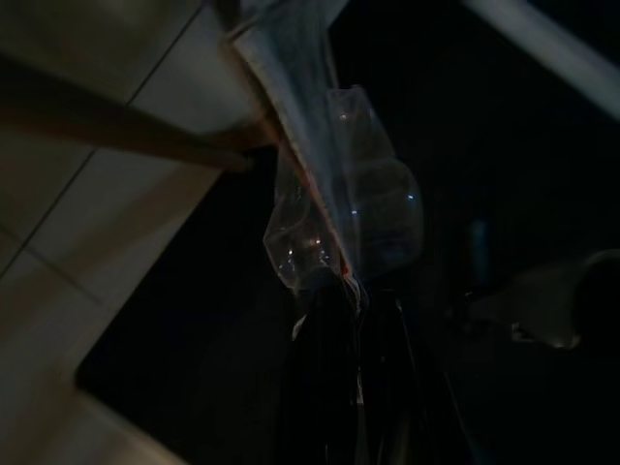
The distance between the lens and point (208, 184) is 64.0 centimetres.
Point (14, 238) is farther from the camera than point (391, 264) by 52.7 centimetres.
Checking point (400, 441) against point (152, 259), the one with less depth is point (400, 441).
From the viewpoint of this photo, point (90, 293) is 64.4 centimetres away.
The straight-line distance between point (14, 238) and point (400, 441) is 76.6 centimetres.
